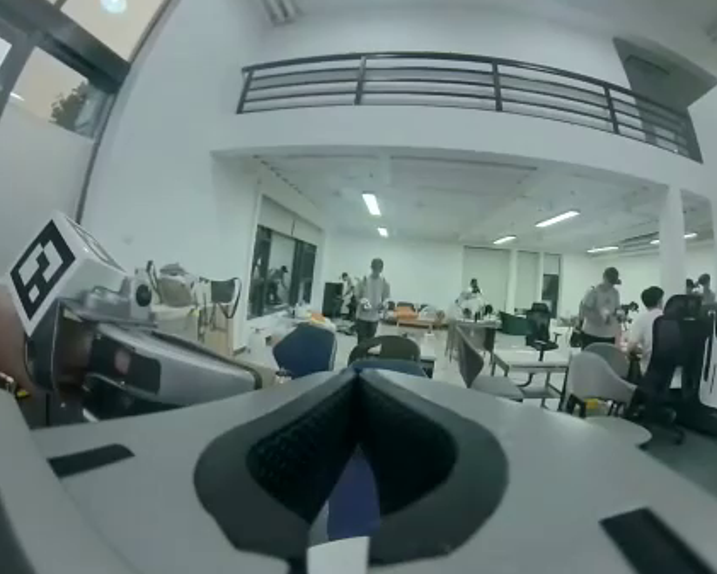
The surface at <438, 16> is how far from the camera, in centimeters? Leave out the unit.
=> 250.6
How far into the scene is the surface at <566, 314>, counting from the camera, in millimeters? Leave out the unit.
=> 6898
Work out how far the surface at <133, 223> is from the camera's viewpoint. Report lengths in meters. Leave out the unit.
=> 2.018
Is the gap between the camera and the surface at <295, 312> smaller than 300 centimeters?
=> no
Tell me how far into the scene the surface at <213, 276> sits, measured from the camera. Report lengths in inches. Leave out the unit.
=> 133.6
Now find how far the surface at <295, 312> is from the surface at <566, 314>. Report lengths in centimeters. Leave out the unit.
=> 813.9
